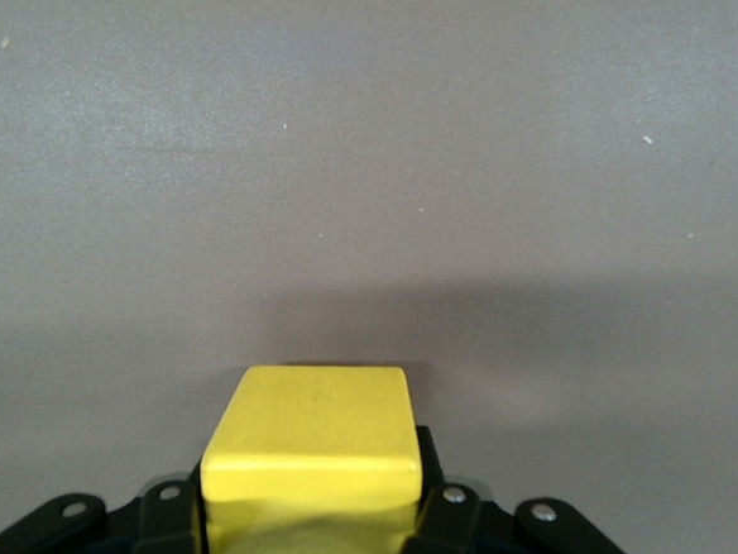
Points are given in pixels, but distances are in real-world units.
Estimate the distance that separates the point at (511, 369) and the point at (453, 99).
Best guess: 0.097 m.
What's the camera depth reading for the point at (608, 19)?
The camera is 0.164 m from the point at (608, 19).
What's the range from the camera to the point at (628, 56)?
That's 0.166 m.
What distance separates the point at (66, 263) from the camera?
Around 0.165 m.
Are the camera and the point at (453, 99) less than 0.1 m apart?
Nope.
